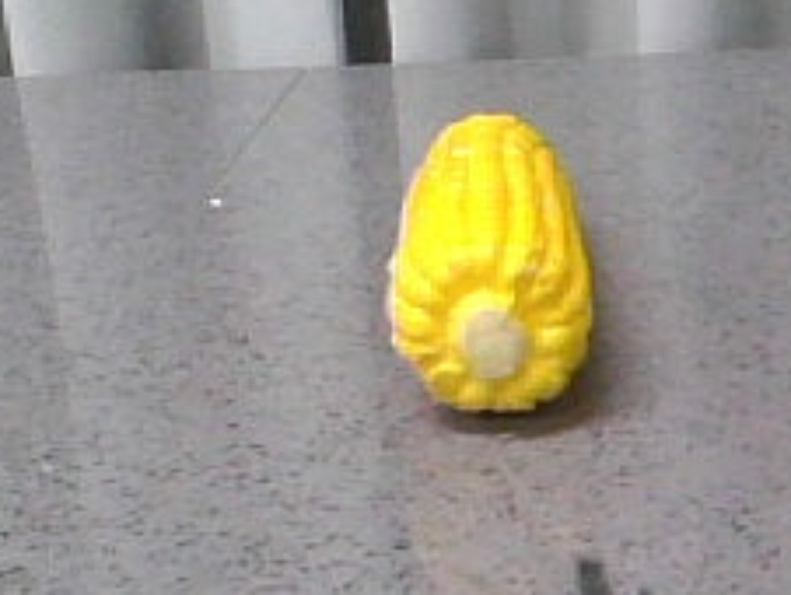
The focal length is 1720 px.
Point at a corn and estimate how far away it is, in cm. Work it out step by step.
Position in the image: (488, 302)
Edges: (393, 260), (586, 260)
Span in the image = 586 - 393 = 193 px
Physical span ≈ 4.6 cm
Depth = focal length × physical span / span in the image = 1720 × 4.6 / 193 = 41.0 cm
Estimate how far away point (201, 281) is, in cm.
51.7
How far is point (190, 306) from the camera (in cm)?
49.8
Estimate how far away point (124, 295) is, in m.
0.510
